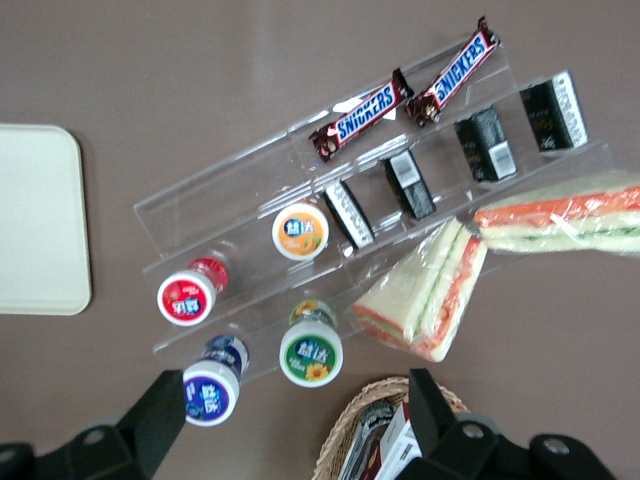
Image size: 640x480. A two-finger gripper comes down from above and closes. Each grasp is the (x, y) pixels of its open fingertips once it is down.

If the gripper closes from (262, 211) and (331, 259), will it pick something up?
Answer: Yes

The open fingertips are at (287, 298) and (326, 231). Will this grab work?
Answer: No

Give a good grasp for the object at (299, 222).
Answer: [[268, 214], [336, 242]]

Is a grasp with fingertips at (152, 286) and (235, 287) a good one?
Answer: Yes

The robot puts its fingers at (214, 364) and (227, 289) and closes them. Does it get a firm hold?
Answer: No

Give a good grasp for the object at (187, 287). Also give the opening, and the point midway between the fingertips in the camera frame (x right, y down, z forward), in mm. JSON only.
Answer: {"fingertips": [[170, 265], [219, 316]], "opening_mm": 76, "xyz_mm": [-140, 55, 415]}

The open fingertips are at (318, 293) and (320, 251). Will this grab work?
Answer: No

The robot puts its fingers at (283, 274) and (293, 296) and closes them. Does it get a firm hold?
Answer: Yes

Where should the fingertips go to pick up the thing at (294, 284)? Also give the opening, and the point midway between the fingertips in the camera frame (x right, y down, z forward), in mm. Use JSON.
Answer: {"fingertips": [[301, 266], [315, 289]], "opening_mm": 40, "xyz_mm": [-23, 54, 551]}

